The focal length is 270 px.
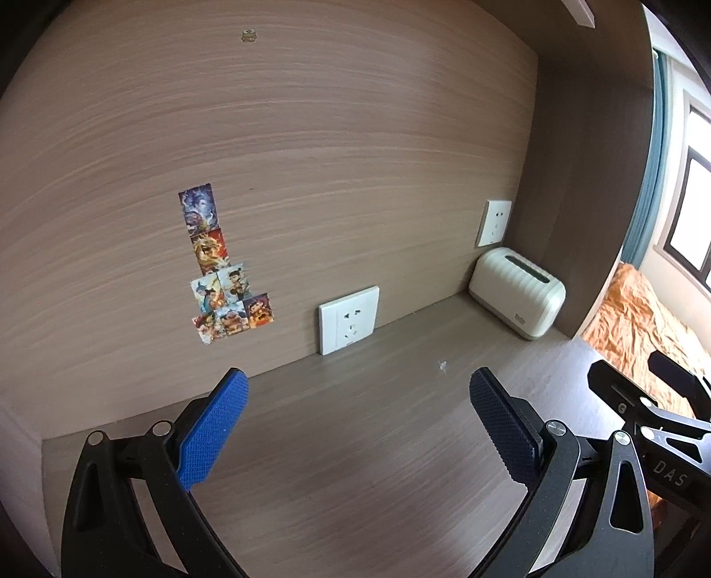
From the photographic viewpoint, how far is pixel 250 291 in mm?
257

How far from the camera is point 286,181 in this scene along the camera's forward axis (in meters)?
0.21

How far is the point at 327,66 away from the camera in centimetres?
16.5

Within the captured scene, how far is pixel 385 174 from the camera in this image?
0.26 meters

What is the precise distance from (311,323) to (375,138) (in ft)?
0.72

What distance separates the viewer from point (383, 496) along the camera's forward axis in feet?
0.72

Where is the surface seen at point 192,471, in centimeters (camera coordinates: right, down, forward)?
(-5.0, 5.2, 6.0)

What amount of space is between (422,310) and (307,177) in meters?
0.30

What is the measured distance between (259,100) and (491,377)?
0.762 ft

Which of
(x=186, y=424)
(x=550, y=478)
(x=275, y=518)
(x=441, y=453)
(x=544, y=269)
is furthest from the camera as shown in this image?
(x=544, y=269)

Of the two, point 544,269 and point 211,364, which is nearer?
point 211,364

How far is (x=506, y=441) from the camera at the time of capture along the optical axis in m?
0.07

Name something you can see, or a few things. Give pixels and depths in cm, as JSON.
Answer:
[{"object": "wooden desk", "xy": [356, 445], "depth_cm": 26.7}]

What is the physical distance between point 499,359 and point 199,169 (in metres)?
0.44

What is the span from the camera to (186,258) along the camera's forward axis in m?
0.20

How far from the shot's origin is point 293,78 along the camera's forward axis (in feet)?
0.53

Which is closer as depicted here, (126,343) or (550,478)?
(550,478)

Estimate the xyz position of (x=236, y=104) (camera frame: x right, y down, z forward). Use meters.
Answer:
(-0.089, -0.146, 0.152)
